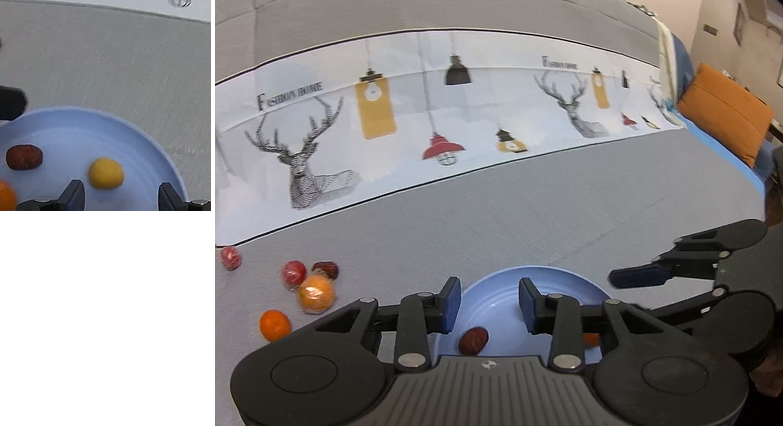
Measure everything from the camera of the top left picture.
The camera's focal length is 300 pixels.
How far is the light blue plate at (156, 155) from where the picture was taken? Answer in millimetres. Around 242 mm.
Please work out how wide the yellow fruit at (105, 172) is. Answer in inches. Around 1.2 in.
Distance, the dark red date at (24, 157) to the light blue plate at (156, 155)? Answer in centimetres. Around 11.3 cm.
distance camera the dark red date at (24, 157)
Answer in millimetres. Around 245 mm.
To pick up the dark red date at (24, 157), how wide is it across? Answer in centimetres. Around 2.2 cm.
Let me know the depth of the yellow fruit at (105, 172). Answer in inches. Around 9.2 in.
